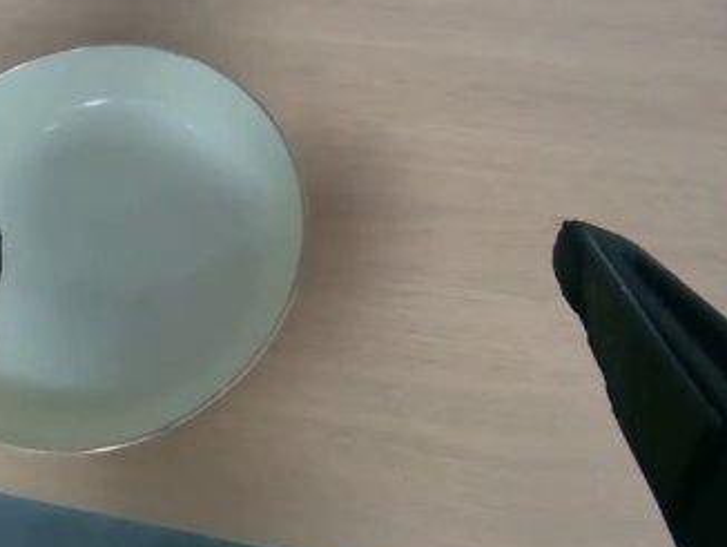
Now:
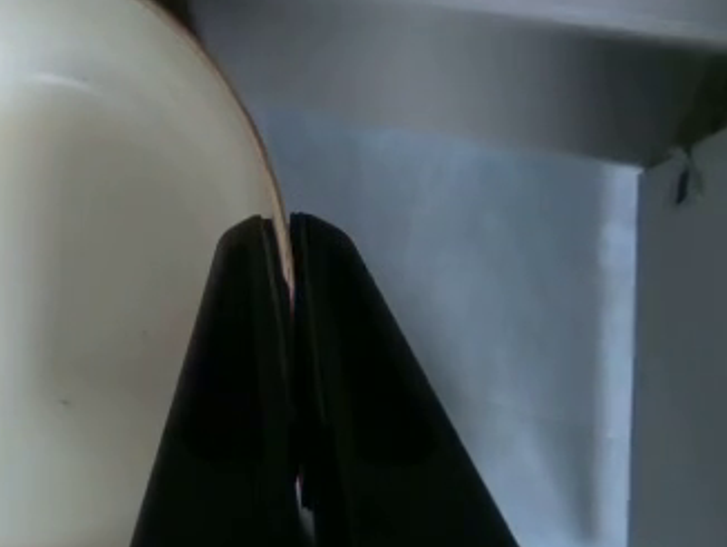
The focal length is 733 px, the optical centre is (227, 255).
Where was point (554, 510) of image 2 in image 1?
out of view
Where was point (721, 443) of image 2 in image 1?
out of view
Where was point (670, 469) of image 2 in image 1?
out of view
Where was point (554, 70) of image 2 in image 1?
hidden
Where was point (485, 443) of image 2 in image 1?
out of view
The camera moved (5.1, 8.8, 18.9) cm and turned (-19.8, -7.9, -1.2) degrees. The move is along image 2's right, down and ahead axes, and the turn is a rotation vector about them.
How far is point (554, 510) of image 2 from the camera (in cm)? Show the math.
In image 1: out of view, so can't triangulate
Estimated depth ≈ 70.8 cm
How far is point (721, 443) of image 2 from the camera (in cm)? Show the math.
In image 1: out of view, so can't triangulate
Estimated depth ≈ 37.2 cm
